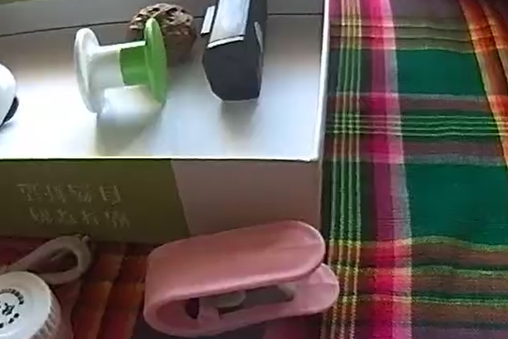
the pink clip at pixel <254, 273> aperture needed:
25 millimeters
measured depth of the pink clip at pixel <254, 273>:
136 millimeters
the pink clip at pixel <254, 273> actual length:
45 millimeters
